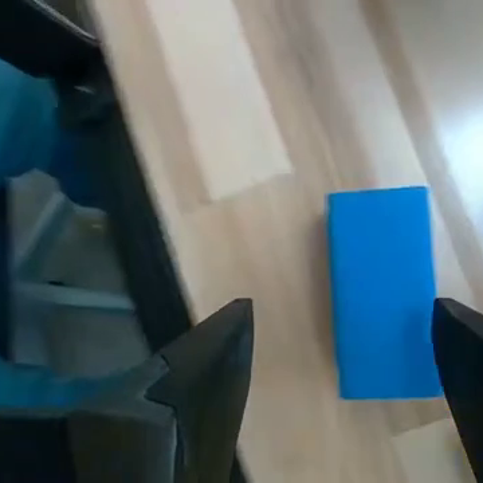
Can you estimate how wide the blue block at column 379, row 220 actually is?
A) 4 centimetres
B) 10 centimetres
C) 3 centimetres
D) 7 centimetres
C
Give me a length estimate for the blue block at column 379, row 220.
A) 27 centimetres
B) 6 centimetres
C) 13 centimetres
B
